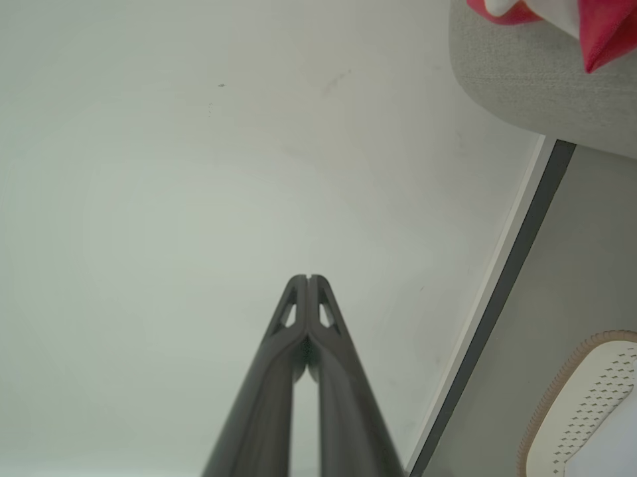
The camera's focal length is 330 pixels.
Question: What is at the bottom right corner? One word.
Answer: Basket

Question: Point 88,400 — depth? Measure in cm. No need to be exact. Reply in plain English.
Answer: Roughly 71 centimeters.

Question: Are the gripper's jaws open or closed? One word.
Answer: Closed

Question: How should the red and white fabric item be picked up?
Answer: Open the jaws, pinch a loose fold of the fabric gently, and lift it slowly.

